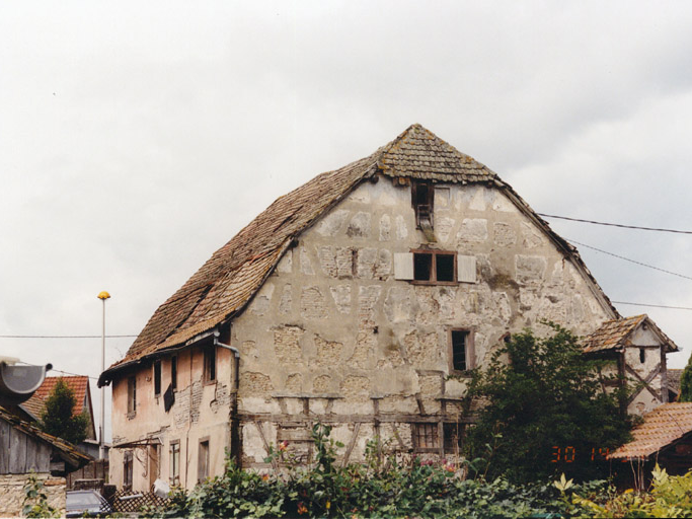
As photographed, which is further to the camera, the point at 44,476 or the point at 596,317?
the point at 596,317

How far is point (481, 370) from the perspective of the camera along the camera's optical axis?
73.6 ft

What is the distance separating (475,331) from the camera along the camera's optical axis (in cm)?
2261

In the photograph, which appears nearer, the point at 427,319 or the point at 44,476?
the point at 44,476

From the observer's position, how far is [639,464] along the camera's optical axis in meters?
19.8

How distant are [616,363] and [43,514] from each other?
1494cm

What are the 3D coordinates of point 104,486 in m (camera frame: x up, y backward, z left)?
(-5.95, -25.94, 6.33)

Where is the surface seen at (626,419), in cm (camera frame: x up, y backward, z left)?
(-340, -2114, -597)

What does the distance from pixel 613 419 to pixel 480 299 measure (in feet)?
13.3

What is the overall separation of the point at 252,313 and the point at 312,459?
3.31 metres

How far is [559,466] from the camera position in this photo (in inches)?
805

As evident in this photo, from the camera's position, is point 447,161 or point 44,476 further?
point 447,161

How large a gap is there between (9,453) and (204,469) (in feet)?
15.7

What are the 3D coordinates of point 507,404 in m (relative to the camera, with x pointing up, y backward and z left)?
(-3.08, -21.02, -3.41)

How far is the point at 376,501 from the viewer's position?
13286 mm

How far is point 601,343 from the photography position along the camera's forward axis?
22.5 m

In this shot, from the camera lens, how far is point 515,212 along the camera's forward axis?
77.6ft

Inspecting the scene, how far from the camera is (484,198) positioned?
76.8 ft

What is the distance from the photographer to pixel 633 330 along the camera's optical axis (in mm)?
22067

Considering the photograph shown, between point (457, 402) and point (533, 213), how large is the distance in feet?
16.5

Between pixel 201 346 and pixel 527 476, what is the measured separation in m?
7.73
